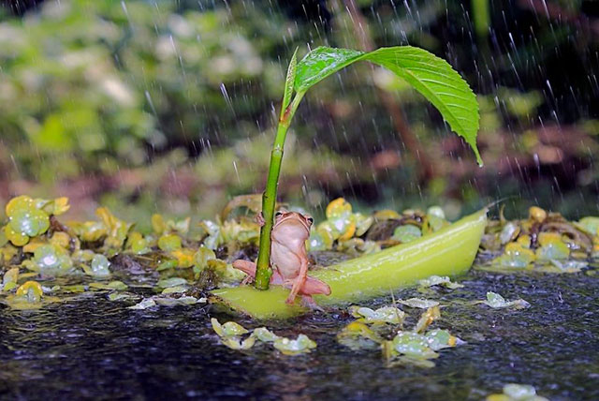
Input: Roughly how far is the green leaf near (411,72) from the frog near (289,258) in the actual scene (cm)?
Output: Around 9.4 centimeters, point to point.
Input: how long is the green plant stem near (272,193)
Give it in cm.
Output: Somewhere around 8.2 centimeters.
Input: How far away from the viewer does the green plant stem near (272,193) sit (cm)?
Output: About 48.4 centimeters.
